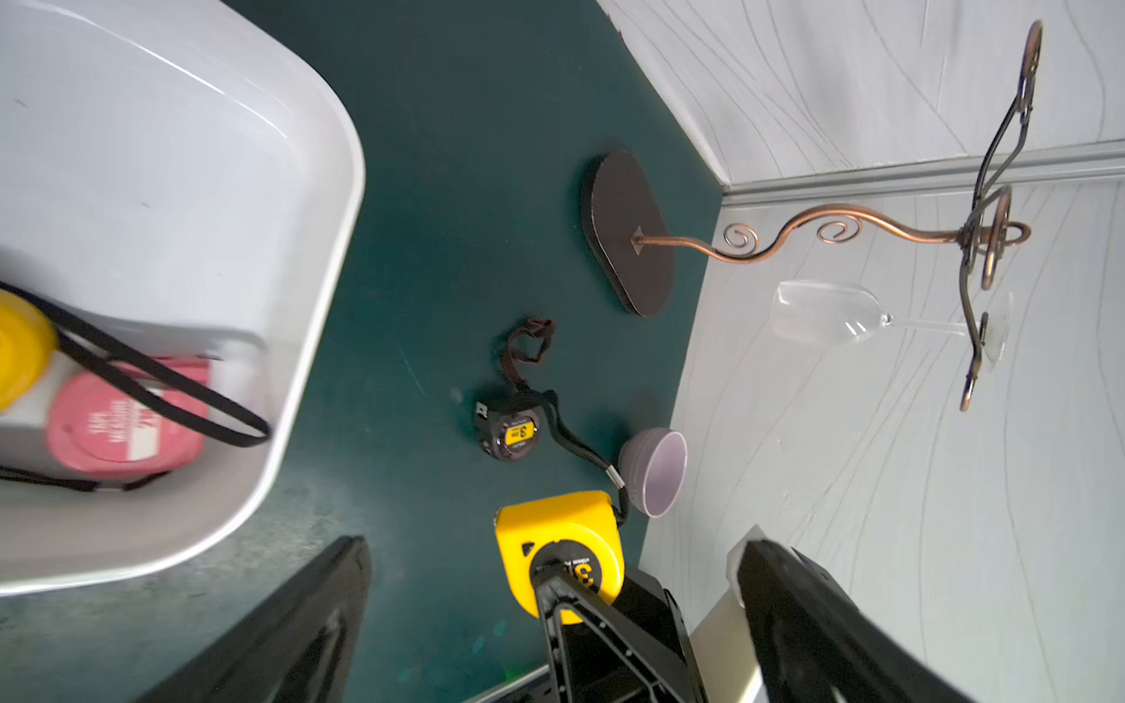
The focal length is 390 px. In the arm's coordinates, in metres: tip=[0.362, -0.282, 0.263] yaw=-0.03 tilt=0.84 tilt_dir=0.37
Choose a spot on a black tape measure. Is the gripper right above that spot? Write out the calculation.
Black tape measure: at (516, 434)
Spot straight below the gripper: (293, 374)
Error right in the picture ≈ 0.165 m
Error up in the picture ≈ -0.080 m
Picture right, in the arm's axes = (cos(yaw), sin(yaw)) = (cos(-0.03), sin(-0.03)) = (1.000, -0.030)
Picture up, in the arm's axes = (-sin(yaw), cos(yaw)) = (0.030, 1.000)
Move = error right × picture right + error up × picture up = 0.165 × (1.000, -0.030) + (-0.080) × (0.030, 1.000) = (0.163, -0.085) m
New position = tip + move = (0.362, -0.282) + (0.163, -0.085) = (0.525, -0.367) m
Distance to move = √(0.163² + (-0.085)²) = 0.184 m
Lined up (within 0.02 m)? 0.184 ≥ 0.02, so no
